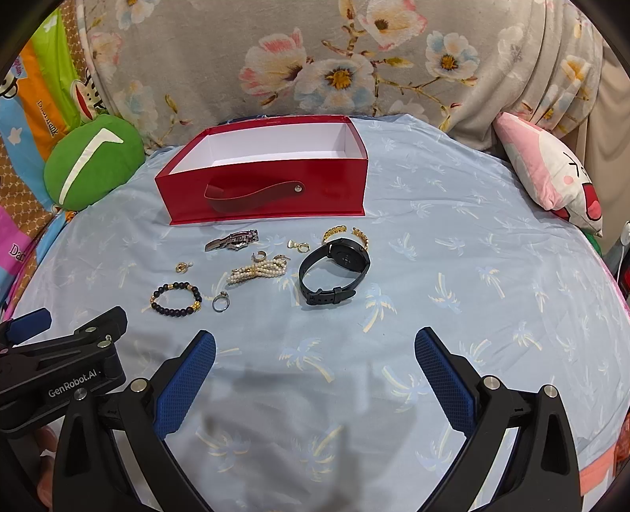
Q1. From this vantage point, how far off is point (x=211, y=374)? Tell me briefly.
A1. Point (x=211, y=374) has a depth from the camera of 200 mm.

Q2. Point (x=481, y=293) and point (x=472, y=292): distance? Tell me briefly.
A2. The distance of point (x=481, y=293) from point (x=472, y=292) is about 14 mm.

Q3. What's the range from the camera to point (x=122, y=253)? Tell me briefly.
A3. From the viewpoint of this photo, point (x=122, y=253) is 326 mm away.

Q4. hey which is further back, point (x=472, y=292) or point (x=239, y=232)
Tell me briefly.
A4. Measured from the camera, the farther of point (x=472, y=292) and point (x=239, y=232) is point (x=239, y=232).

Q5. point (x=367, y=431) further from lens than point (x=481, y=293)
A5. no

